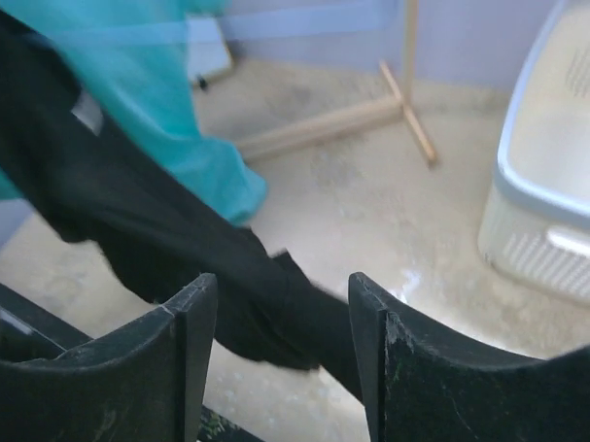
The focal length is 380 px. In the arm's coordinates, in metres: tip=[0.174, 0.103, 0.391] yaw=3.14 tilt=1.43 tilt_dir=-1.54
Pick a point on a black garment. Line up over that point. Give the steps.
Black garment: pixel (94, 187)
Going straight down, the gripper lands at: (356, 404)
Offset right in the image ≈ -0.182 m
Offset up in the image ≈ 0.138 m
Image right, in the arm's axes = (cos(yaw), sin(yaw)) = (cos(3.14), sin(3.14)) = (-1.000, 0.002)
Image up, in the arm's axes = (-sin(yaw), cos(yaw)) = (-0.002, -1.000)
Move = offset right × image right + offset up × image up = -0.182 × (-1.000, 0.002) + 0.138 × (-0.002, -1.000) = (0.182, -0.138) m
Goal = tip + move = (0.174, 0.103) + (0.182, -0.138) = (0.356, -0.035) m
Length of the move = √(0.182² + (-0.138)²) = 0.228 m
Lined up before moving (within 0.02 m)? 0.228 ≥ 0.02, so no
